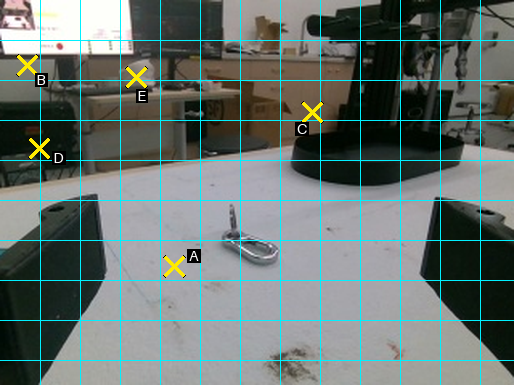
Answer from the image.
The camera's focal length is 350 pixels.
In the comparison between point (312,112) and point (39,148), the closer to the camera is point (39,148).
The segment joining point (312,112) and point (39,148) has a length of two hundred thirty-seven centimetres.
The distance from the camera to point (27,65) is two hundred forty-seven centimetres.
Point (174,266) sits twenty-four centimetres from the camera.
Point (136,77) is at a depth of one hundred seventy-nine centimetres.
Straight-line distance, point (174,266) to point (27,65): two hundred ninety-seven centimetres.
